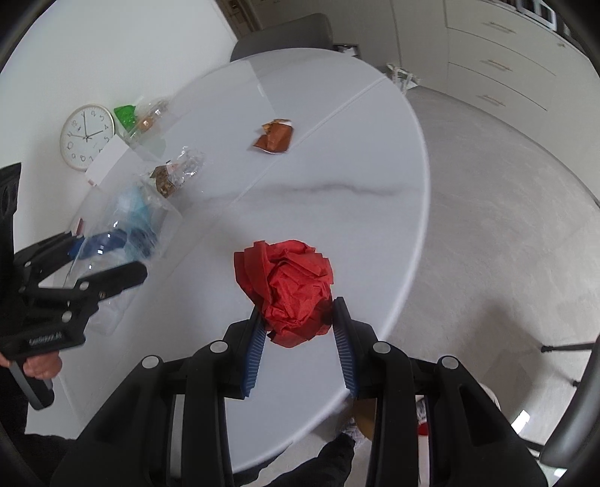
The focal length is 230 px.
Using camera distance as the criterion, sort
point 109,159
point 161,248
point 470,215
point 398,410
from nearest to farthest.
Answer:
point 398,410 < point 161,248 < point 109,159 < point 470,215

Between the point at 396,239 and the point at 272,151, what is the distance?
0.679ft

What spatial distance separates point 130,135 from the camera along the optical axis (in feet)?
1.923

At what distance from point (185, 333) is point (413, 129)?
1.258 ft

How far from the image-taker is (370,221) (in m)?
0.218

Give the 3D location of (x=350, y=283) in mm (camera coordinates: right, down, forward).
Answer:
(45, 32, 200)

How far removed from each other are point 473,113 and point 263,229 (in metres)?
1.791

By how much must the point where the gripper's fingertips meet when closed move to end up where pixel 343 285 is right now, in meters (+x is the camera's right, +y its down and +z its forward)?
(0.038, -0.002, 0.071)

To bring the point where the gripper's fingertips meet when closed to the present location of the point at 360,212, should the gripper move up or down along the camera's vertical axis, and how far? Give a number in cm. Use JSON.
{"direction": "up", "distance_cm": 7.1}

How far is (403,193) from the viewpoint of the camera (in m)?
0.219

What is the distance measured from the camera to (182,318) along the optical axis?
24.0 cm

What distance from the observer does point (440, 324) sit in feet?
2.439

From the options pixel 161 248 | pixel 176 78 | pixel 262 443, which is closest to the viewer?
pixel 262 443

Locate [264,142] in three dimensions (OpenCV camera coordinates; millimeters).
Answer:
(-51, -151, 308)

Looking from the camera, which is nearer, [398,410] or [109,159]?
[398,410]

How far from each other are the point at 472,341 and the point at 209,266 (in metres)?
0.954

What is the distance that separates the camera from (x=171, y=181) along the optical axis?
0.320 m

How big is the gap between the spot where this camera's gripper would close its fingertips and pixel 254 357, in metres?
0.051

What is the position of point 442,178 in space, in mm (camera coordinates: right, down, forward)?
(739, -354, 990)

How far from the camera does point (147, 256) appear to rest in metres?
0.308

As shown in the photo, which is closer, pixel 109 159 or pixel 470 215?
pixel 109 159

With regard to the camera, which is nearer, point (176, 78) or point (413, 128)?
point (413, 128)

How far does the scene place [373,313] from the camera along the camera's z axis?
18.2 cm

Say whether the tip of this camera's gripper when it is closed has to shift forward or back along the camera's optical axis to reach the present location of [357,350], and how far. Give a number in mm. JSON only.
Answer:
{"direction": "back", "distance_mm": 51}

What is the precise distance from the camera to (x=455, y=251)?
0.835 meters

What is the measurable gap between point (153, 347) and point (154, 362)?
9.48 inches

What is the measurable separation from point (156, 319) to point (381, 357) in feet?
0.948
